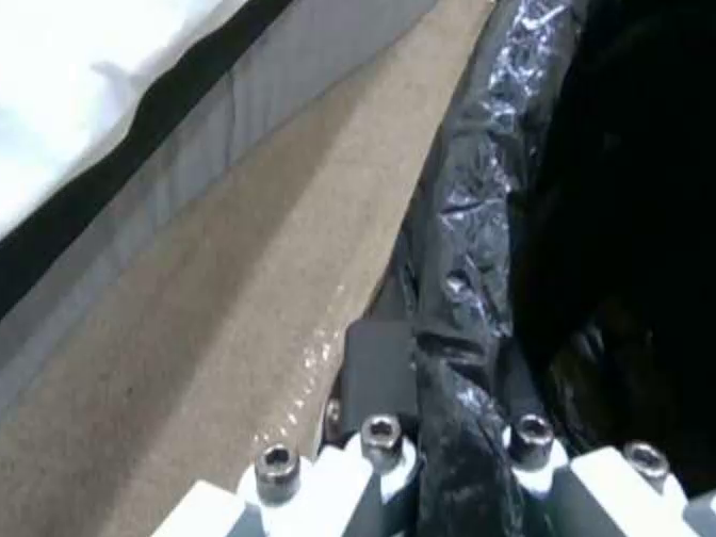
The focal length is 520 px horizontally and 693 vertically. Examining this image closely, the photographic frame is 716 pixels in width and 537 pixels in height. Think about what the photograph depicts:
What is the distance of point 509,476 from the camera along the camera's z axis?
89 mm

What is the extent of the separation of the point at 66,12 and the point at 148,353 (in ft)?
1.19

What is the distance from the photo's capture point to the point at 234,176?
76.2cm

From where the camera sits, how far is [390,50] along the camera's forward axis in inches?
39.41

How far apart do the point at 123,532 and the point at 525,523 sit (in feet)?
1.65

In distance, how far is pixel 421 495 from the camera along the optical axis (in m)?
0.09

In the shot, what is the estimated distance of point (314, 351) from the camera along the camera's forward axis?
631mm

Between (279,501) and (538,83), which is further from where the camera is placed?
(538,83)

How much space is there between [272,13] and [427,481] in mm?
603

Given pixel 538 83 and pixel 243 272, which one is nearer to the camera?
pixel 538 83

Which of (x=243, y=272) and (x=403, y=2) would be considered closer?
(x=243, y=272)

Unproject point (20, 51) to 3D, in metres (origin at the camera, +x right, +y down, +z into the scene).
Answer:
(-0.169, -0.082, 0.271)

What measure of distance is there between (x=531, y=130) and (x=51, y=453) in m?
0.55

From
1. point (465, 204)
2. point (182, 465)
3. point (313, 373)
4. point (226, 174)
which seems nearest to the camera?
point (465, 204)

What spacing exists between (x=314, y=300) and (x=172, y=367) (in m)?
0.18

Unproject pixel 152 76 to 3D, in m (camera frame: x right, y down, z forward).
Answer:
(-0.138, -0.097, 0.361)

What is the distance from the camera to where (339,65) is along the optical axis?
2.935 ft

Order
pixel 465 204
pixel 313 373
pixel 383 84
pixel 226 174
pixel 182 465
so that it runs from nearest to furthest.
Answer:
pixel 465 204, pixel 182 465, pixel 313 373, pixel 226 174, pixel 383 84

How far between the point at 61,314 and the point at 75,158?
31.3 cm

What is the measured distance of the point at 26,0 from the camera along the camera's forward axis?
0.883 feet

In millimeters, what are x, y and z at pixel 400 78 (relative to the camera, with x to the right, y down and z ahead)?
(78, -258, 961)

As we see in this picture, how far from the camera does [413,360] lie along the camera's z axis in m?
0.11

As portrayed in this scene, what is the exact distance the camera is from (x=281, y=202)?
75.2 centimetres
